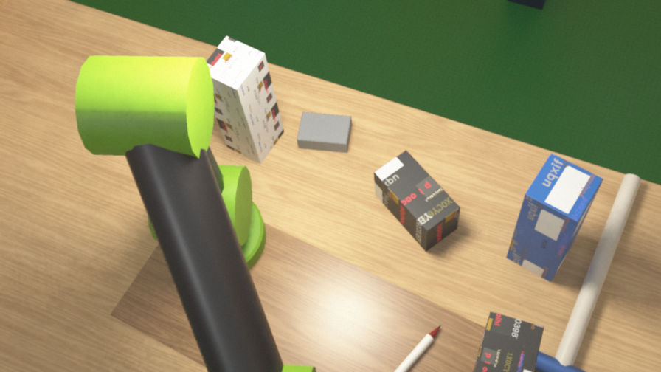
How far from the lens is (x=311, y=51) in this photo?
2.320 meters

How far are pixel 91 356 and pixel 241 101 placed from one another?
424 mm

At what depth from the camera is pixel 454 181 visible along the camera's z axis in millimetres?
1214

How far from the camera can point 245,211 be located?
1096 millimetres

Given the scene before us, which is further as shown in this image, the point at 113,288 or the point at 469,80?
the point at 469,80

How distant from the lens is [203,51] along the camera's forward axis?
54.09 inches

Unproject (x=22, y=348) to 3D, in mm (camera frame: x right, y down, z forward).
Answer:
(-447, 236, 1144)

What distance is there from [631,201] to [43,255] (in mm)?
886

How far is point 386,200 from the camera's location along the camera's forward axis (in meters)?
1.181

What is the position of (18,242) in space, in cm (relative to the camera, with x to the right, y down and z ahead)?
(-48.5, 8.8, 122.6)

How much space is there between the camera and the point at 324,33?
234.7 cm

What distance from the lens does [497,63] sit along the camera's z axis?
2246 millimetres

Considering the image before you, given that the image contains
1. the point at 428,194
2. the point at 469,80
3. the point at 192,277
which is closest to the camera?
the point at 192,277

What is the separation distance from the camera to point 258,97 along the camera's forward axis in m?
1.144

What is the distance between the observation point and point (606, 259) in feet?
3.637

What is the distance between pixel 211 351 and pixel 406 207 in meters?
0.373

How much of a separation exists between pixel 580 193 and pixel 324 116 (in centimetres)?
44.5

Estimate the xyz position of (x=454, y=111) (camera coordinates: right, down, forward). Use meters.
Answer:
(0.342, -0.207, 2.183)

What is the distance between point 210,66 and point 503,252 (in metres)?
0.499

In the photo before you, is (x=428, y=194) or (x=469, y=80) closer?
(x=428, y=194)

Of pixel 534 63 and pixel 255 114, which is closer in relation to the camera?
pixel 255 114

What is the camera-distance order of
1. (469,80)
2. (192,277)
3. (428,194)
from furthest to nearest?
(469,80) > (428,194) > (192,277)

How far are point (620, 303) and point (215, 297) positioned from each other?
23.04 inches
